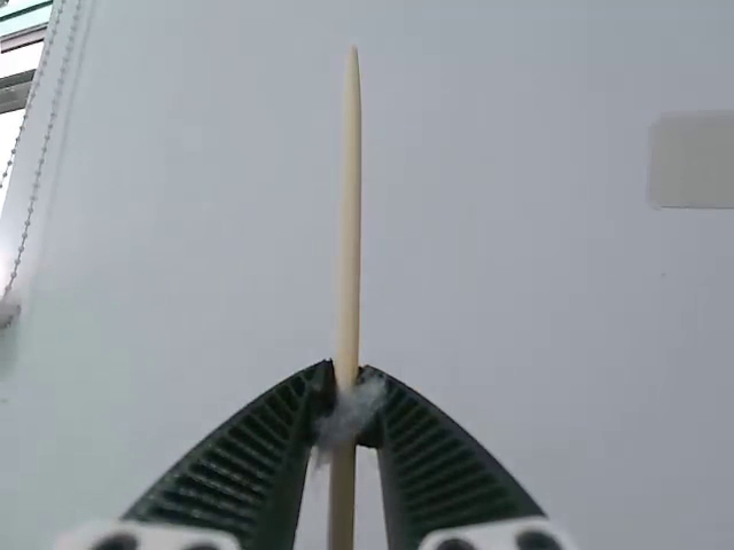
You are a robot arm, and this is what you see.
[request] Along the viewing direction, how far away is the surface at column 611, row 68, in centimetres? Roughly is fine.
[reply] ~33 centimeters
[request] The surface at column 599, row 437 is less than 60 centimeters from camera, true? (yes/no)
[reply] yes
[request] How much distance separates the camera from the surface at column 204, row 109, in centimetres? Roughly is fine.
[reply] ~42 centimeters
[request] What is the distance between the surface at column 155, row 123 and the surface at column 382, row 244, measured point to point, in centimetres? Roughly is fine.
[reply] ~23 centimeters
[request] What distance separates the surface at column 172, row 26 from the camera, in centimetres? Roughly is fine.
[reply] ~45 centimeters
